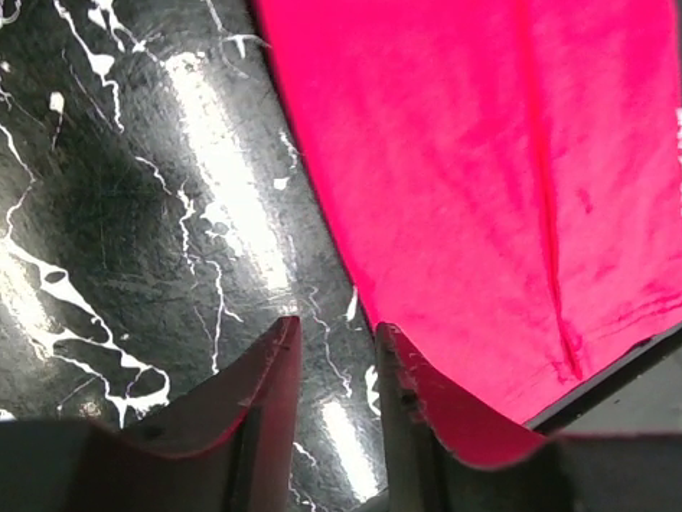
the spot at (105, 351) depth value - 23.4 centimetres
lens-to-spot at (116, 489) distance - 4.0 centimetres
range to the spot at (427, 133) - 26.1 centimetres
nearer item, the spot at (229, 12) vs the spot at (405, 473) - the spot at (405, 473)
